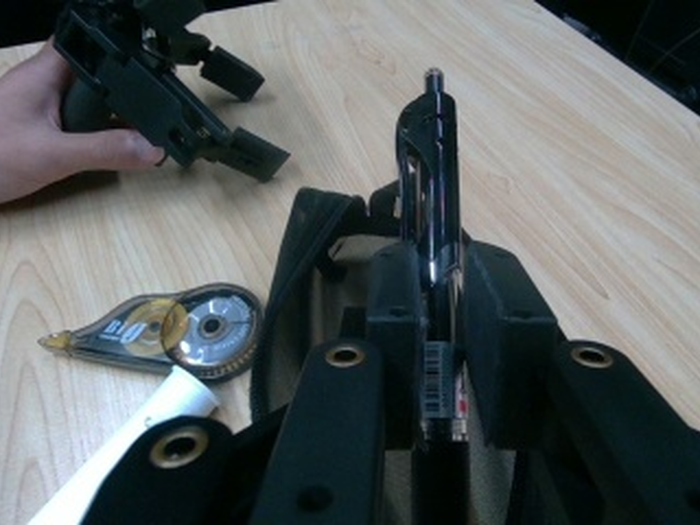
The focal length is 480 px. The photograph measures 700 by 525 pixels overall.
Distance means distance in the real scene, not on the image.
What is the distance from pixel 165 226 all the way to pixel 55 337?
0.285 feet

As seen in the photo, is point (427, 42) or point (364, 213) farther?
point (427, 42)

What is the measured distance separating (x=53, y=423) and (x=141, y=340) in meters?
0.05

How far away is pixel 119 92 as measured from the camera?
254mm

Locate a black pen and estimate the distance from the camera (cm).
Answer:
[429, 165], 12.3 cm

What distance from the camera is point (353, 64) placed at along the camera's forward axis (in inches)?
15.81

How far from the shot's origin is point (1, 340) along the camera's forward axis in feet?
0.82

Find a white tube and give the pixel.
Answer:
(117,447)

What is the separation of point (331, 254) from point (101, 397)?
0.13 m

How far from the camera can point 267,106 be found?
36.7 centimetres

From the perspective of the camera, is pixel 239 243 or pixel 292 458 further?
pixel 239 243

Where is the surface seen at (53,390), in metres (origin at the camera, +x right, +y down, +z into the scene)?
(-0.136, 0.059, 0.232)

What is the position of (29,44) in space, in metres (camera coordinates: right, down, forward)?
(-0.272, -0.186, 0.430)

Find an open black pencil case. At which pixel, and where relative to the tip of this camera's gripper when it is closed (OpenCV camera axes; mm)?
(300, 248), offset (-38, -12, 76)

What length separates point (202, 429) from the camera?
6.3 cm

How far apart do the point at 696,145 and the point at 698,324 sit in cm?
16.7

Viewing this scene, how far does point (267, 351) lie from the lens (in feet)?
0.50

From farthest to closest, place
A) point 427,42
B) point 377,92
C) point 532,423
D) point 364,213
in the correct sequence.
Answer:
point 427,42, point 377,92, point 364,213, point 532,423

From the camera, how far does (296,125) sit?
352 millimetres

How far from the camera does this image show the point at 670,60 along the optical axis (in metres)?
1.21

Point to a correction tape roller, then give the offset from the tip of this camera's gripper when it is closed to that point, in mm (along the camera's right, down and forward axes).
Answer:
(176, 329), offset (-101, 25, 124)
